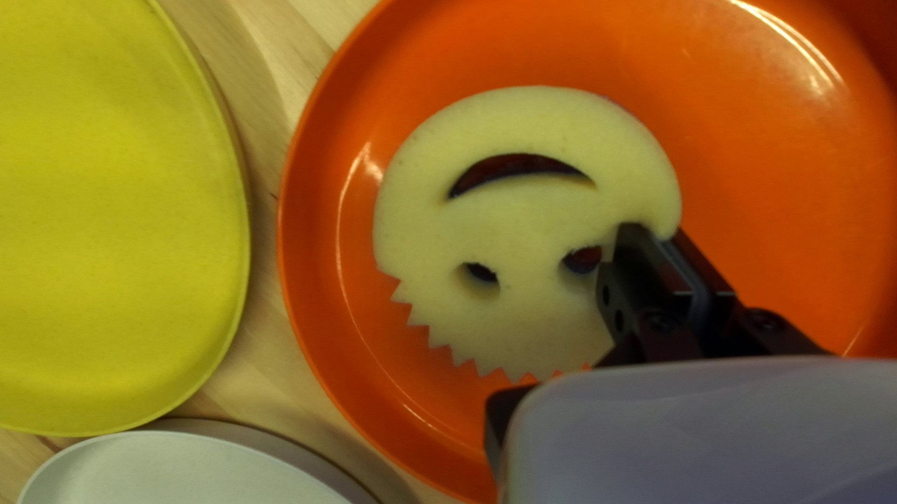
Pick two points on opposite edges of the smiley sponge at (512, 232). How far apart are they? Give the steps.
Actual size: about 10.1 cm
Edge pixels: (449, 347), (590, 93)
Apparent size = sqrt((590 - 449)^2 + (347 - 93)^2) = 291 px
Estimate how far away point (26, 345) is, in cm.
26.0
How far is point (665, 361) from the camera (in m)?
0.10
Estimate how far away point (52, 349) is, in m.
0.26
